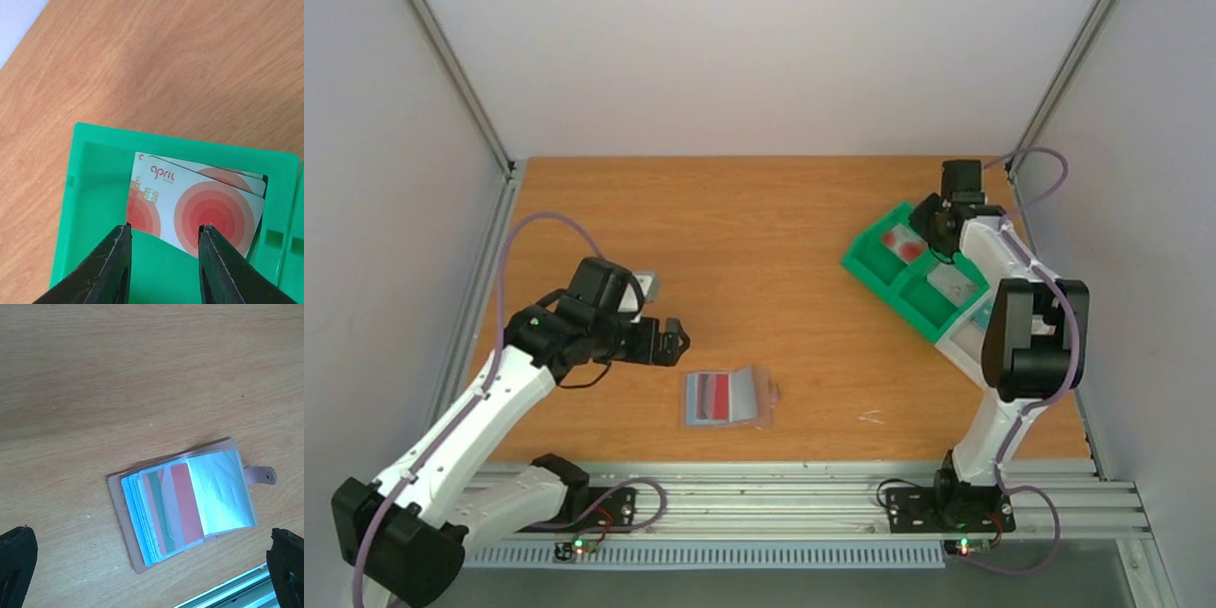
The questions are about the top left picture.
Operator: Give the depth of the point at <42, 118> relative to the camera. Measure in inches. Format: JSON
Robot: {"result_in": 11.0}
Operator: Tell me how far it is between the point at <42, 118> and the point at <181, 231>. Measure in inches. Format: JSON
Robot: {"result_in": 7.9}
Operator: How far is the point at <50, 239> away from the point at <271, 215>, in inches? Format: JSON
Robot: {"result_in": 9.3}
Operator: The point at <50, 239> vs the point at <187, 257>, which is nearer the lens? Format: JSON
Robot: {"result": "point at <187, 257>"}
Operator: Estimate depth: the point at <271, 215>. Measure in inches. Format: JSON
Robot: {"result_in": 3.9}
